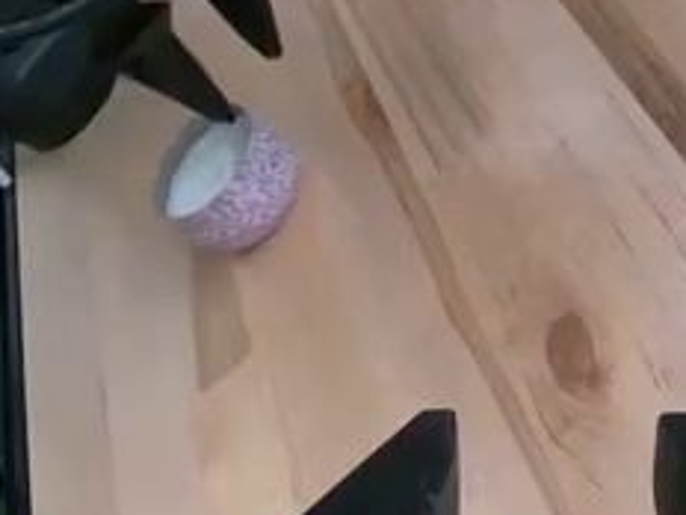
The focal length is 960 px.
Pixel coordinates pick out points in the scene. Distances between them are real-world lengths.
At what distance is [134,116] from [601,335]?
0.345 metres

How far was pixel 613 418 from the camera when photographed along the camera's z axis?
28.6 centimetres

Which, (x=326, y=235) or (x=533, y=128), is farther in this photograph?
(x=326, y=235)

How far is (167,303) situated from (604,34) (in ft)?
0.760

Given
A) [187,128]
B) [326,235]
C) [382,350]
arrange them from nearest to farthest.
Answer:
1. [382,350]
2. [326,235]
3. [187,128]

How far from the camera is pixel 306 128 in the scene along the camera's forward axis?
45.8 centimetres

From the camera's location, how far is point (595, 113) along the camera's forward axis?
0.348 metres

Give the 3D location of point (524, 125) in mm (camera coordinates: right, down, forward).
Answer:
(71, -51, 369)

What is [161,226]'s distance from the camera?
49.4 cm

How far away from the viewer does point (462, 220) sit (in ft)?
1.200

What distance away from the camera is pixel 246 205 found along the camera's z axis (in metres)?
0.419

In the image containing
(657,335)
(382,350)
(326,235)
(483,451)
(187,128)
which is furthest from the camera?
(187,128)

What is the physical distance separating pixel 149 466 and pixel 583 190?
21.4cm

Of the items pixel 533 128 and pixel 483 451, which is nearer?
pixel 483 451

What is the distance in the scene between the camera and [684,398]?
0.273m

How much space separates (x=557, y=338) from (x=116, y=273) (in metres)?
0.261

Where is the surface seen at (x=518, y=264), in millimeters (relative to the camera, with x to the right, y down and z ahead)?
(63, 3, 337)

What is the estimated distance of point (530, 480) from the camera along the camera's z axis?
29.4cm

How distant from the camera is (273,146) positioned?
0.427 metres

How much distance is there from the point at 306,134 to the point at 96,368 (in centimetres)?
14.8

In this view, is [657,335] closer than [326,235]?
Yes

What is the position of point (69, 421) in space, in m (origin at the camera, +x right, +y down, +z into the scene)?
(-0.124, 0.076, 0.464)

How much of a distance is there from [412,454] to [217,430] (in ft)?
1.035
